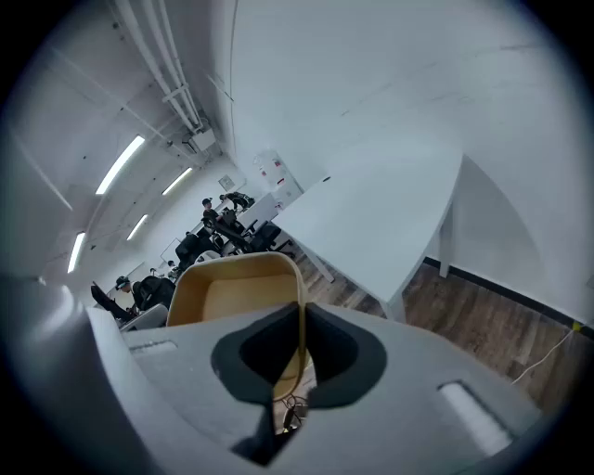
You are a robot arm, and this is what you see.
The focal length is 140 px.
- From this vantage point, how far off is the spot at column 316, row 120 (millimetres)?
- I'd say 770mm.
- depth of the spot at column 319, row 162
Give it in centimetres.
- It's roughly 110.3cm from the lens.
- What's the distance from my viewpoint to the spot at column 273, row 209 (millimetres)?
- It's about 3385mm away.
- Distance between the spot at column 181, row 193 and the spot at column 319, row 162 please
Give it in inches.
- I get 219.9in.
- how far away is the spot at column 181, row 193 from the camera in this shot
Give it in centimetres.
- Somewhere near 423.8cm.
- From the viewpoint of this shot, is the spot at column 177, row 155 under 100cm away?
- No.
